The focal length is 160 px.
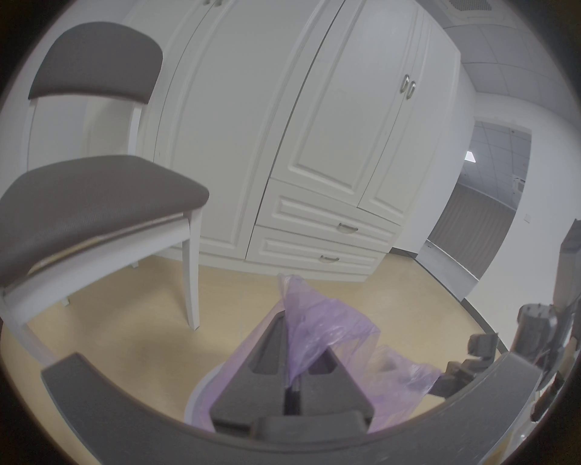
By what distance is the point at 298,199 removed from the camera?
22.56 inches

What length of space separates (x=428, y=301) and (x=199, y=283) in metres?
1.722

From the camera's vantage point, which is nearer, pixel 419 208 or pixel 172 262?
pixel 172 262

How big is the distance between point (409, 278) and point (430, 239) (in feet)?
17.596

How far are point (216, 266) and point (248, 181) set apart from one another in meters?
0.406

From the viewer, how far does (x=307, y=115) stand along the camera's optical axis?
0.433 metres

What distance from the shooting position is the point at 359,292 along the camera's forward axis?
86.8cm

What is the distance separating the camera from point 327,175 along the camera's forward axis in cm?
55.5

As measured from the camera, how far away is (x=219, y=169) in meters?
0.461

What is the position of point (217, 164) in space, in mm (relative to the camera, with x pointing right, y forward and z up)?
(-233, 451, 221)

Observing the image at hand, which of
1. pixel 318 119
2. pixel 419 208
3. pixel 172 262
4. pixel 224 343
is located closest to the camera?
pixel 224 343

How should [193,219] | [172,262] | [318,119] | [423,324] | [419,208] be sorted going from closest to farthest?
[193,219]
[318,119]
[172,262]
[423,324]
[419,208]

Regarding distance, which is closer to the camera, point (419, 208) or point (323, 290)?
point (323, 290)

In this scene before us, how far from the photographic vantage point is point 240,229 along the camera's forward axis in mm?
585

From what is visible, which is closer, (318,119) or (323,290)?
(318,119)

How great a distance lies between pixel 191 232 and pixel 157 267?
0.482 metres

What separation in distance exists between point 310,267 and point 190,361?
0.626 meters

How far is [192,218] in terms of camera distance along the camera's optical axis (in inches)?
9.46

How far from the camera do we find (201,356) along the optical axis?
33.5 cm

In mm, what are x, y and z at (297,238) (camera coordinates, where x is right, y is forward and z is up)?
(29, 666, -23)

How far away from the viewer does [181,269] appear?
0.572 metres

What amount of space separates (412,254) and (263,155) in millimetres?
2467

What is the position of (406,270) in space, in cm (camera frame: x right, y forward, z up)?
(129.2, 148.1, -41.2)
